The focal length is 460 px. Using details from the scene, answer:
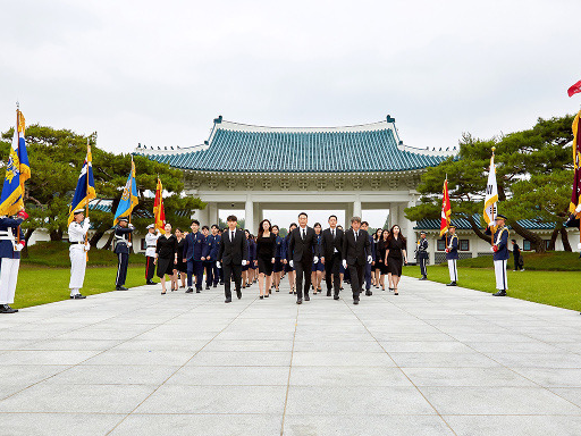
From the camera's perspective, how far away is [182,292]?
12.0 meters

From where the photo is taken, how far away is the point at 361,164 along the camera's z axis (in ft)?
96.9

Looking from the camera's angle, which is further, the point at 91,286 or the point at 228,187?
the point at 228,187

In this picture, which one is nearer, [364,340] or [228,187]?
[364,340]

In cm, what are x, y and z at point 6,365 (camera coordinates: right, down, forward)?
(-249, 129, 412)

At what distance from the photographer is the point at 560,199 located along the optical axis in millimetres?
20504

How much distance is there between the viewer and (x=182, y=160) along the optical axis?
28893mm

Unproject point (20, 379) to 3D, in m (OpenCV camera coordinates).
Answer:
(-2.09, 1.26, 3.65)

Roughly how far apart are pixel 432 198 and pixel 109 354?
25.2 metres

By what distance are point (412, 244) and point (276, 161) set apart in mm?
10373

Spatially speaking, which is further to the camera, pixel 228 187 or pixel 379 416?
pixel 228 187

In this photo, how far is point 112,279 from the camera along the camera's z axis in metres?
16.6

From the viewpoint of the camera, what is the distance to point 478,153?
2610 centimetres

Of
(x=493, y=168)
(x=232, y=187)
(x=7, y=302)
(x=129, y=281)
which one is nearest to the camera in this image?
(x=7, y=302)

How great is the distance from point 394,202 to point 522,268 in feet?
28.9

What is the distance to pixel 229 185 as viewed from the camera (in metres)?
29.5

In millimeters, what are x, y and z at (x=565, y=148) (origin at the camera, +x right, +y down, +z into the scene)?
(15035, -3815, 24933)

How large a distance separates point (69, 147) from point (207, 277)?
2058 cm

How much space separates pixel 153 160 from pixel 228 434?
2568 centimetres

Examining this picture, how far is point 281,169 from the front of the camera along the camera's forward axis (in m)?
28.8

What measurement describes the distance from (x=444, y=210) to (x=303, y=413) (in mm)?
14544

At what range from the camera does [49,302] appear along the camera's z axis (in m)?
9.32

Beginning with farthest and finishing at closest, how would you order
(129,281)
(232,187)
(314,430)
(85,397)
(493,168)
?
(232,187), (129,281), (493,168), (85,397), (314,430)
